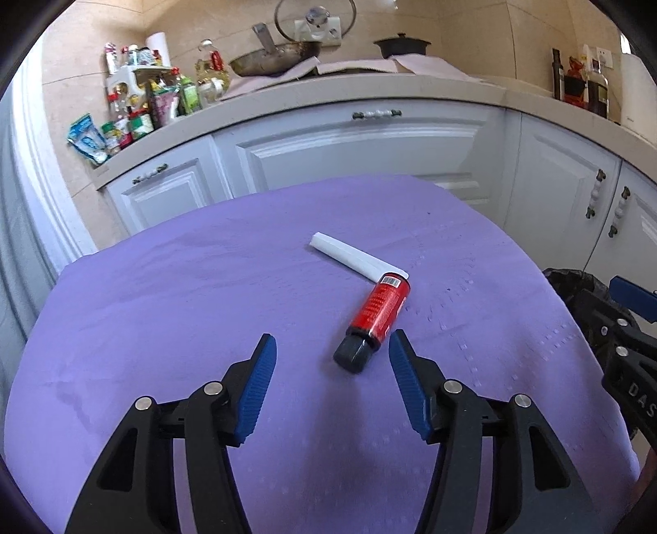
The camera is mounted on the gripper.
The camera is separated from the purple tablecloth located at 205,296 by 21.1 cm.
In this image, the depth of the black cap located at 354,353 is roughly 13.6 cm.
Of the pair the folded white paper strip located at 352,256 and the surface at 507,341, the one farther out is the folded white paper strip located at 352,256.
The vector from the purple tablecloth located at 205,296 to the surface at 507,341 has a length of 24.8 cm.
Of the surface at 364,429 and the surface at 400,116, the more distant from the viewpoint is the surface at 400,116.
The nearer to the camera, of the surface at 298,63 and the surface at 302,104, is the surface at 302,104.
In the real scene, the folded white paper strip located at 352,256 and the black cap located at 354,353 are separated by 9.5 cm, point to point.
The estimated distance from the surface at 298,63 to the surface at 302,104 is 26.4 cm.
